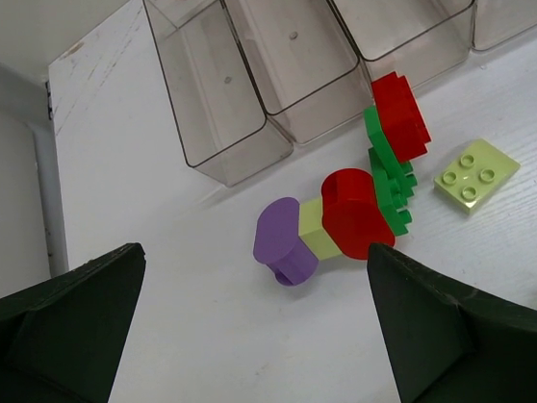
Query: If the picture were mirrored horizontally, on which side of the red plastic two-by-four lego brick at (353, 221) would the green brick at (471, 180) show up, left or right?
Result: left
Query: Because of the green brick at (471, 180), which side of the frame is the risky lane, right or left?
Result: right
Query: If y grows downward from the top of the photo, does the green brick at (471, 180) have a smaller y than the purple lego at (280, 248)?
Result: yes
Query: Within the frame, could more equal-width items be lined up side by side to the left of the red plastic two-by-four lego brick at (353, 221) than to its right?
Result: yes
